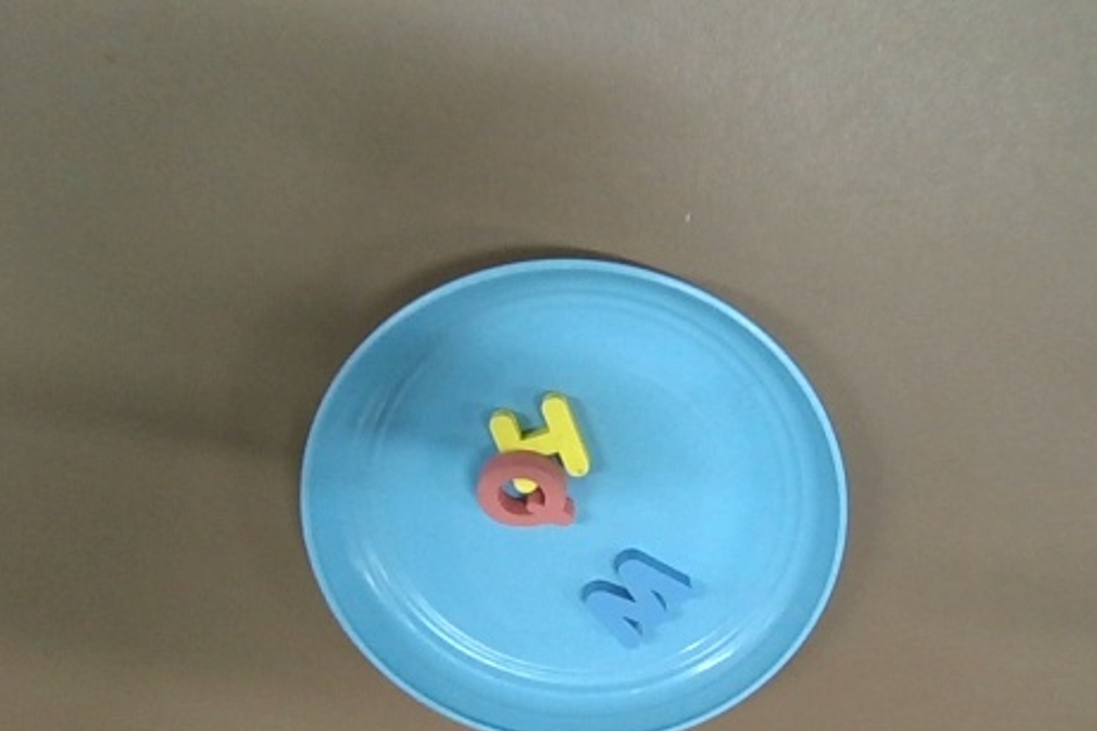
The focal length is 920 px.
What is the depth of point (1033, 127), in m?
0.308
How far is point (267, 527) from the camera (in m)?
0.356
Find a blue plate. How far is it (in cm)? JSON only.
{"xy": [712, 491], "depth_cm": 35.5}
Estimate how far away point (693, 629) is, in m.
0.376
